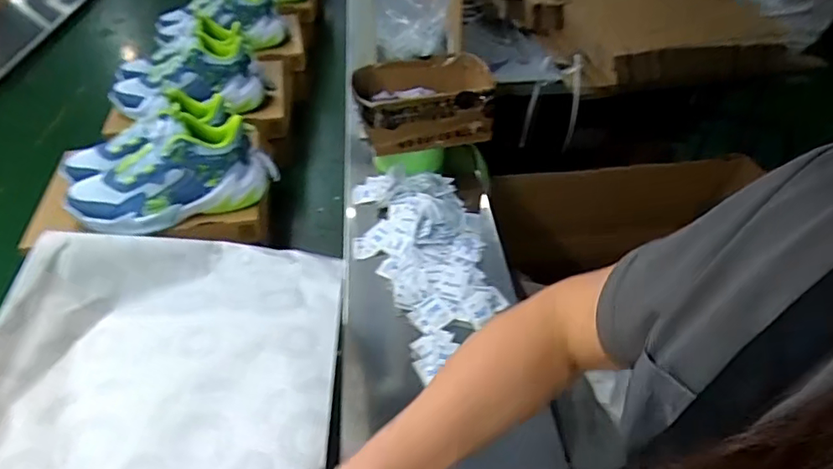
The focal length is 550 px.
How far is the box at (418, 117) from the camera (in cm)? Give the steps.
Edge pixels: (355, 102), (495, 83)
True size across the view: about 25.6 cm
Size in the image = sqrt((495 - 355)^2 + (102 - 83)^2) = 141 px
Distance = focal length * true size / size in the image = 550 * 25.6 / 141 = 99.9 cm
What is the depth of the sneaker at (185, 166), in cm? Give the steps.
Edge pixels: (92, 231), (252, 127)
True size across the view: about 25.4 cm
Size in the image = sqrt((252 - 92)^2 + (231 - 127)^2) = 191 px
Distance = focal length * true size / size in the image = 550 * 25.4 / 191 = 73.1 cm
